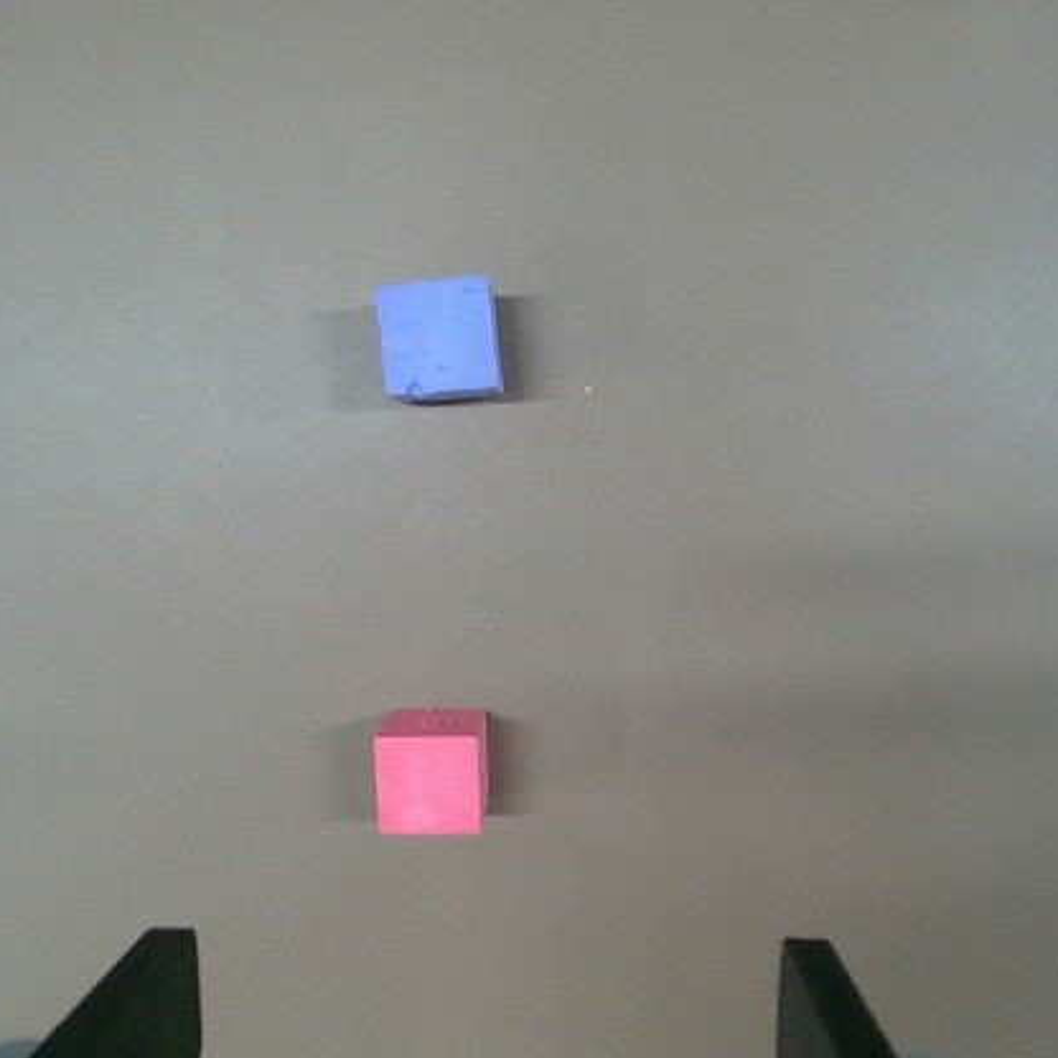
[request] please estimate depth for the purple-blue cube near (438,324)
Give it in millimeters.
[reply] About 525 mm from the camera.
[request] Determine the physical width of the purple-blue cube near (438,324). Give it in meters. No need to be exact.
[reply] My estimate is 0.06 m.
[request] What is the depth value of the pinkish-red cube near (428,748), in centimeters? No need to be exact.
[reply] About 56 cm from the camera.
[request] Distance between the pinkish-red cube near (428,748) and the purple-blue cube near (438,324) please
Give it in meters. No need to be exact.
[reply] It comes to 0.23 m.
